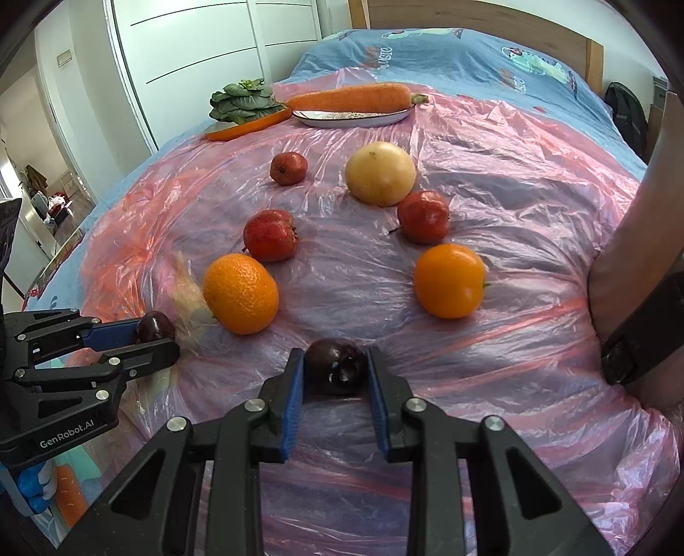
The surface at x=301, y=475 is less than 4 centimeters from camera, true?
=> No
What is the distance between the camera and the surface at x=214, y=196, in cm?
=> 21.9 centimeters
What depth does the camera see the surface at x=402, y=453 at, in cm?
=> 6.5 centimeters
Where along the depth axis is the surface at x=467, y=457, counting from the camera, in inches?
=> 2.5 inches
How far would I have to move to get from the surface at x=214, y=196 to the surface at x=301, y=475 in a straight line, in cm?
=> 23.1 centimeters
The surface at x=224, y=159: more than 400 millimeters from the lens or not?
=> No
